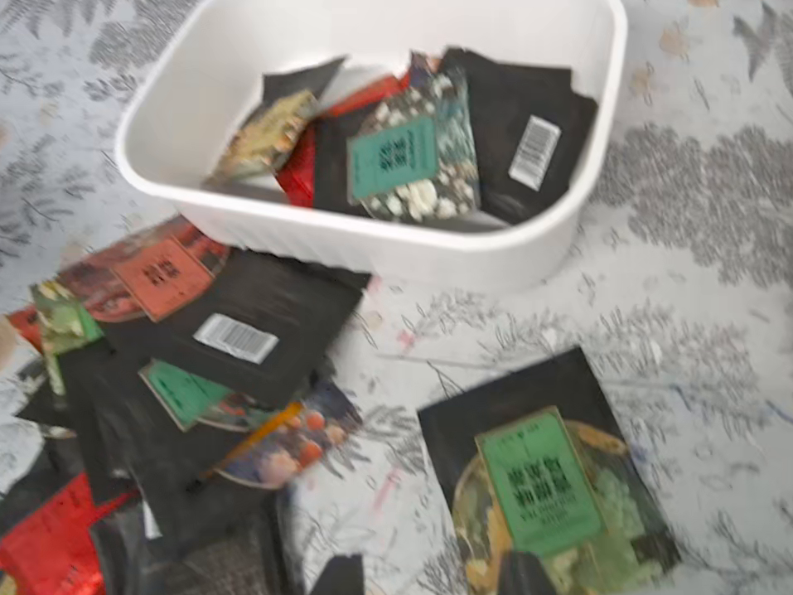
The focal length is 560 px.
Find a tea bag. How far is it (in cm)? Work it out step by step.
Position in the image: (413, 150)
Endpoints: (347, 155), (473, 143)
Apparent size = √((473 - 347)² + (155 - 143)²) = 127 px
Actual size ≈ 6.7 cm
Depth = focal length × actual size / apparent size = 560 × 6.7 / 127 = 29.5 cm
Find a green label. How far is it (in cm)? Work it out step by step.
Position in the image: (529, 454)
Endpoints: (498, 502), (582, 469)
Apparent size = √((582 - 498)² + (502 - 469)²) = 90 px
Actual size ≈ 3.6 cm
Depth = focal length × actual size / apparent size = 560 × 3.6 / 90 = 22.4 cm
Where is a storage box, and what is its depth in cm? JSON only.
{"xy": [291, 15], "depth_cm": 35.9}
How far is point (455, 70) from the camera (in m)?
0.297
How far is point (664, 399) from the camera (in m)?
0.237
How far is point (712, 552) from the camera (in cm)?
20.8
